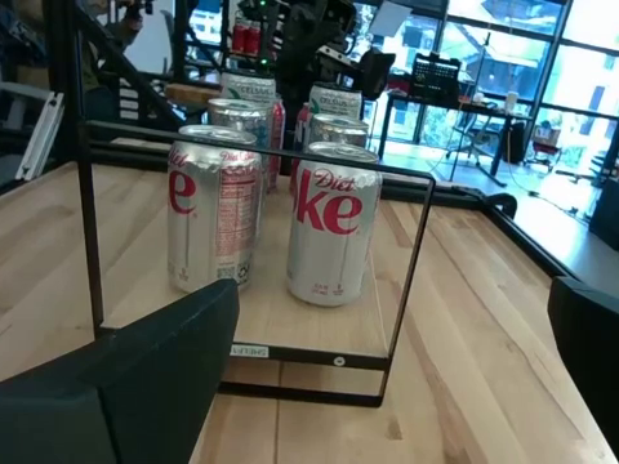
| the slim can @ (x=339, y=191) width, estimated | 63mm |
